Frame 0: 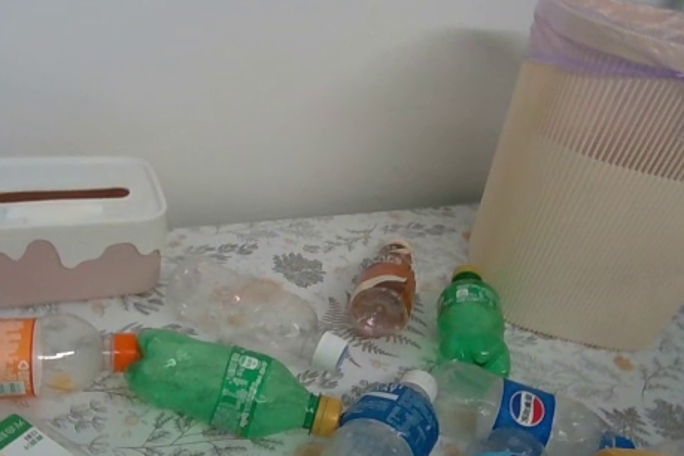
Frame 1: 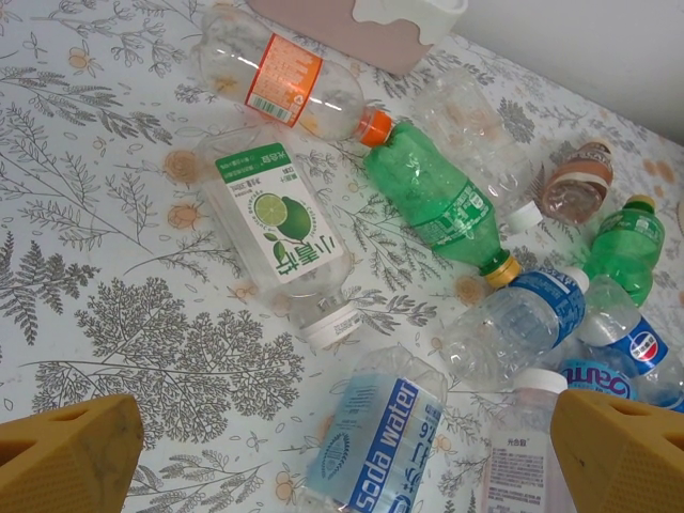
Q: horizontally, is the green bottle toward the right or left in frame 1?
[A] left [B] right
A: [B]
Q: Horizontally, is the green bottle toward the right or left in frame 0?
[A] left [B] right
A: [A]
